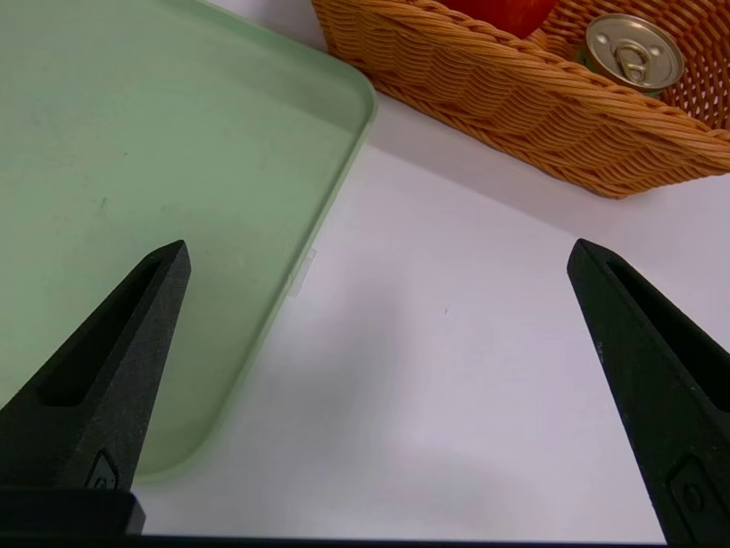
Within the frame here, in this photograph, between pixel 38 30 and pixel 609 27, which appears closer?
pixel 38 30

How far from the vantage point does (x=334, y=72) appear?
320mm

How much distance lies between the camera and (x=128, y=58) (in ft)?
0.966

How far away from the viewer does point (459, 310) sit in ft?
0.898

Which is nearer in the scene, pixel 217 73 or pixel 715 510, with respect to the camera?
pixel 715 510

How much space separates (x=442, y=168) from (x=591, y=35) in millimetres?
134

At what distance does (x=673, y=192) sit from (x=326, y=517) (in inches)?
12.54

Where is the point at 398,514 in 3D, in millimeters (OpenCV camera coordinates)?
(15, 108, 220)

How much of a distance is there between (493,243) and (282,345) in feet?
0.464

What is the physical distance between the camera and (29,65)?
0.904 ft

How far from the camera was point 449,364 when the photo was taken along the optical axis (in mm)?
258

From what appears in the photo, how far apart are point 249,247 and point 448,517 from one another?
0.533 ft

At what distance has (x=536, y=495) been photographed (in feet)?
0.784

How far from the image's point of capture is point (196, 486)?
0.674 feet

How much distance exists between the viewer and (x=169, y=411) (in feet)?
0.704

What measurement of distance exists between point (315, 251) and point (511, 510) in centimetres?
15.9

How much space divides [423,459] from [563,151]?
0.203 meters

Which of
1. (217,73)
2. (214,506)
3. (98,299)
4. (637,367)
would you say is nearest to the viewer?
(637,367)

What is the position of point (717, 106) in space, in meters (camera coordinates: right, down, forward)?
(0.217, -0.103, 0.318)

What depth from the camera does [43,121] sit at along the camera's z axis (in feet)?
0.861

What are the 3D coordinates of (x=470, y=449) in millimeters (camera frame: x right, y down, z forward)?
(51, 85, 241)

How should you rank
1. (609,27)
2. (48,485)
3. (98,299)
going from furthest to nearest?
(609,27) > (98,299) > (48,485)

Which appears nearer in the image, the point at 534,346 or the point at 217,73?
the point at 534,346
